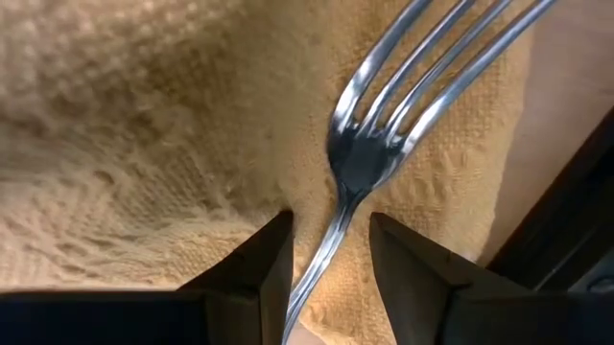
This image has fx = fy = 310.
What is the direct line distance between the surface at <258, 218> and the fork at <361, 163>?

3.7 cm

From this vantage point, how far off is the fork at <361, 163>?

9.1 cm

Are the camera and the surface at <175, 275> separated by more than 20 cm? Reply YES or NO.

NO

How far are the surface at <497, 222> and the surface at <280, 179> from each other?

7.8 cm

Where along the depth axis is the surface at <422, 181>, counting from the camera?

9.2 cm

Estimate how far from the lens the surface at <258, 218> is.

10.1 cm

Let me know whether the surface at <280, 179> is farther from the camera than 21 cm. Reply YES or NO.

NO

